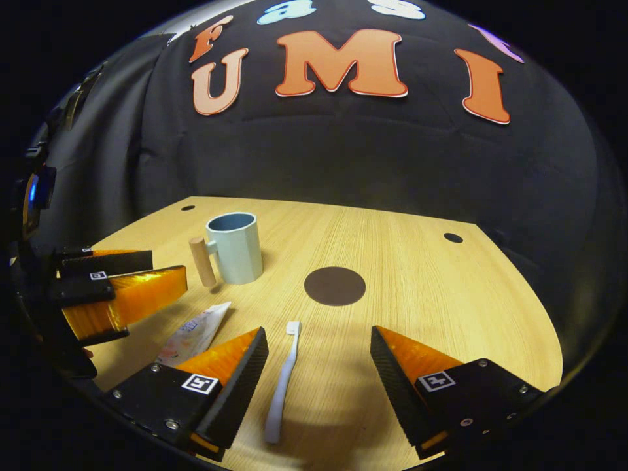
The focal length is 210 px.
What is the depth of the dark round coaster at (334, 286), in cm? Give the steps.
True size ≈ 8.5 cm
Edge pixels: (304, 286), (366, 286)
Apparent size = 366 - 304 = 62 px
Distance = focal length × true size / apparent size = 210 × 8.5 / 62 = 28.8 cm
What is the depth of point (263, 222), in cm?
47.8
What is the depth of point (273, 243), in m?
0.39
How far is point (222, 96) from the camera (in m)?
0.50
